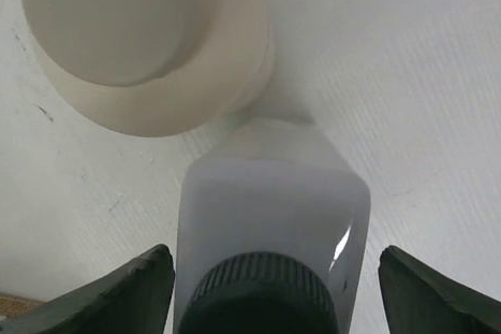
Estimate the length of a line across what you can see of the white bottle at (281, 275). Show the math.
True size ~ 4.6 cm
Edges: (177, 262), (356, 285)
Apparent size = sqrt((356 - 177)**2 + (285 - 262)**2) = 180 px
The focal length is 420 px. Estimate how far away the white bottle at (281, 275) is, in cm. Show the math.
Depth = focal length * true size / apparent size = 420 * 4.6 / 180 = 10.7 cm
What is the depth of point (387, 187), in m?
0.26
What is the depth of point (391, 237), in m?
0.27
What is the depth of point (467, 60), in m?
0.24
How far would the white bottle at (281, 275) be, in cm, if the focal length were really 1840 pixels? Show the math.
Depth = focal length * true size / apparent size = 1840 * 4.6 / 180 = 47.0 cm
